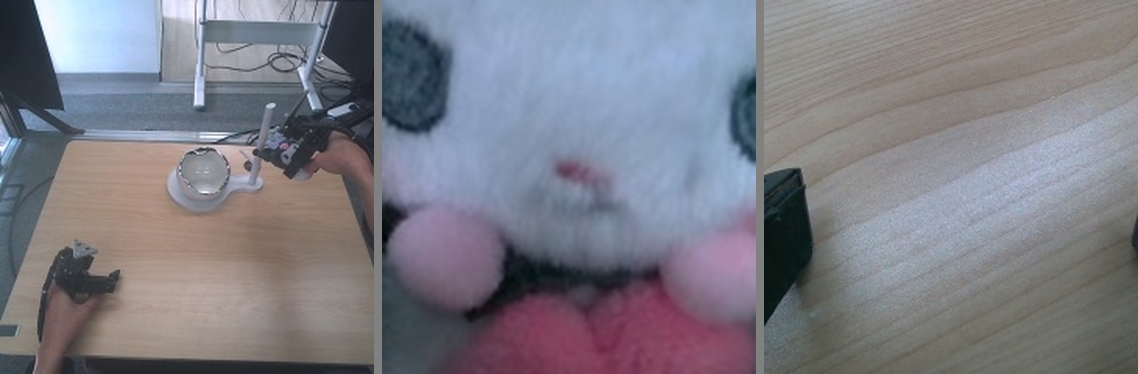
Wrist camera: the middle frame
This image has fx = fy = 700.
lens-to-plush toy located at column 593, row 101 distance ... 6.3 cm
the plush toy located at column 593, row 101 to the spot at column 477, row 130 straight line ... 1.1 cm
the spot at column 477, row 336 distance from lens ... 7.5 cm
